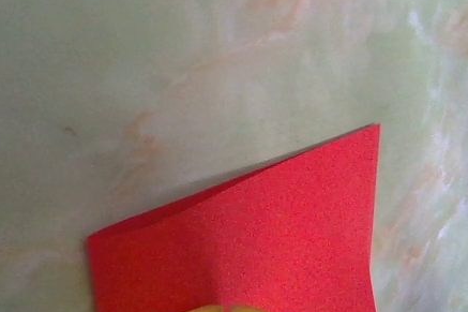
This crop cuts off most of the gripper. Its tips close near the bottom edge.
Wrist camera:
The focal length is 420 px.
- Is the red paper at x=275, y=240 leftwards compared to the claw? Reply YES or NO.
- NO.
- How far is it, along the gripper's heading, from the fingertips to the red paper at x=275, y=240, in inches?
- Around 0.5 in.
